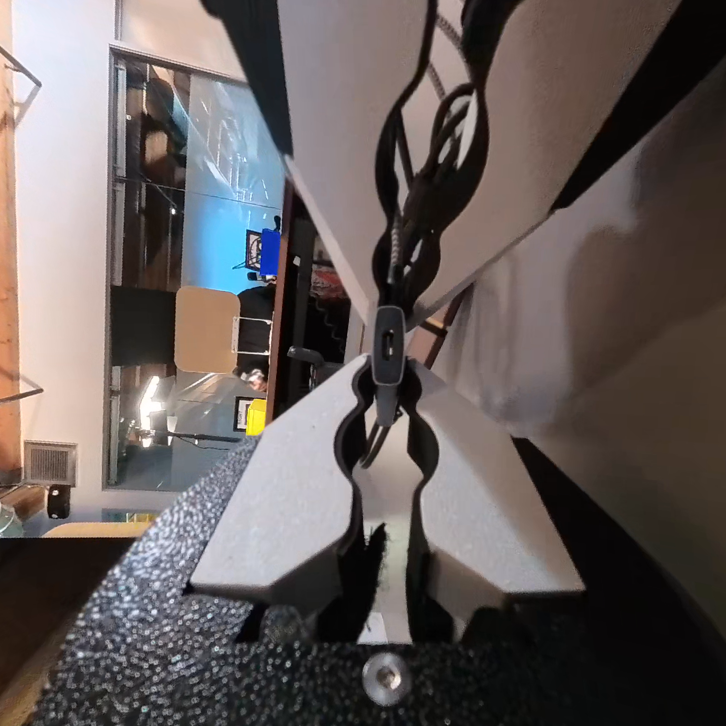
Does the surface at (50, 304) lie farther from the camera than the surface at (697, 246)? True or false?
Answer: True
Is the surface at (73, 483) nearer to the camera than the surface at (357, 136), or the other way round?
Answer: The surface at (357, 136)
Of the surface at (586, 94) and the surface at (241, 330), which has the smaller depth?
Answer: The surface at (586, 94)
